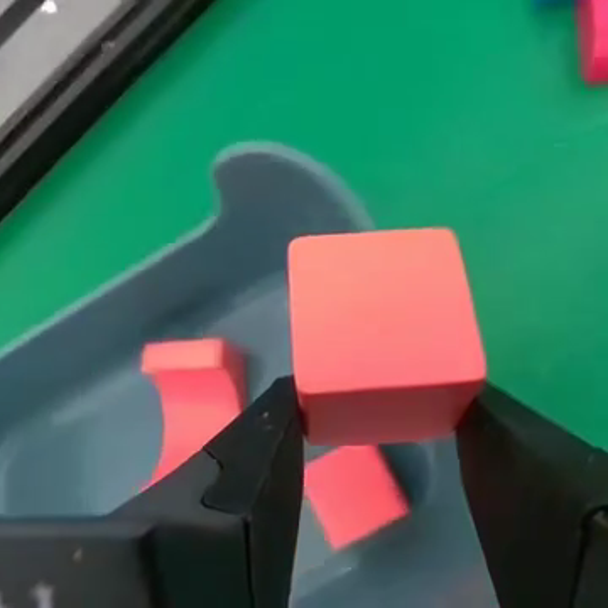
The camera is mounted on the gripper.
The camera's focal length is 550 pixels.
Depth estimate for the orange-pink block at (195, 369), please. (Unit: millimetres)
192 millimetres
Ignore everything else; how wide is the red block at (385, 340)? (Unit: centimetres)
2.8 centimetres
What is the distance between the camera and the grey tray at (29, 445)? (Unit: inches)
8.3 inches
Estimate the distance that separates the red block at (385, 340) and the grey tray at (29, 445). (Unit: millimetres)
187 millimetres
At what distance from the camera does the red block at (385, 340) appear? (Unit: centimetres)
8.1 centimetres
